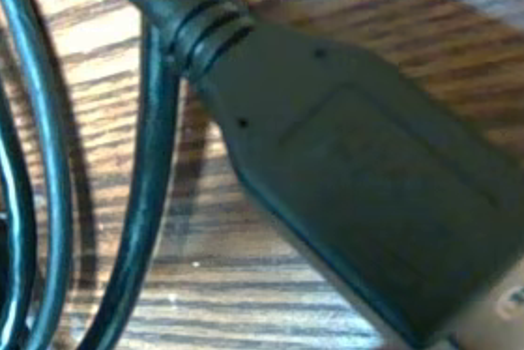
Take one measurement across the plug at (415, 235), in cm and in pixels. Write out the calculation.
Actual span ~ 2.0 cm
Edge pixels: (350, 301), (501, 150)
Span in pixels = sqrt((501 - 350)**2 + (301 - 150)**2) = 214 px
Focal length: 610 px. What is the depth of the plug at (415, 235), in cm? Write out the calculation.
Depth = focal length * actual span / span in pixels = 610 * 2.0 / 214 = 5.7 cm
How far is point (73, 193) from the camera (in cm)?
10.3
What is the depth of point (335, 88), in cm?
6.1
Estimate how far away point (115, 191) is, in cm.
9.8
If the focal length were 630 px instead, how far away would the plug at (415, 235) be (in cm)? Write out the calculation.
Depth = focal length * actual span / span in pixels = 630 * 2.0 / 214 = 5.9 cm
